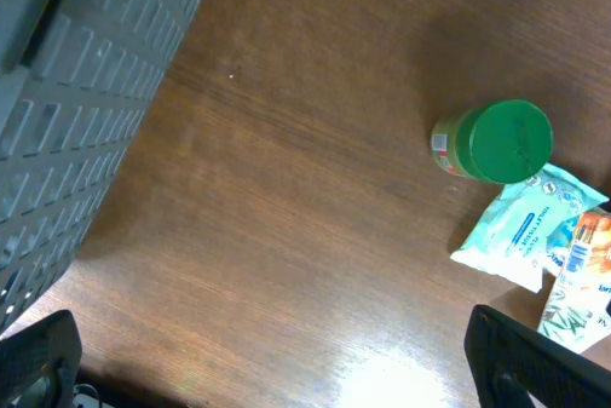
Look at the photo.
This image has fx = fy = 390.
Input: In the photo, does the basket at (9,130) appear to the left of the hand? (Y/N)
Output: Y
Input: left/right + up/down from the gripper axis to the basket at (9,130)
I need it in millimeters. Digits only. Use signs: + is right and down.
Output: [-103, -27]
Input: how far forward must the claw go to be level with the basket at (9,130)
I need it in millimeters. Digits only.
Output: 74
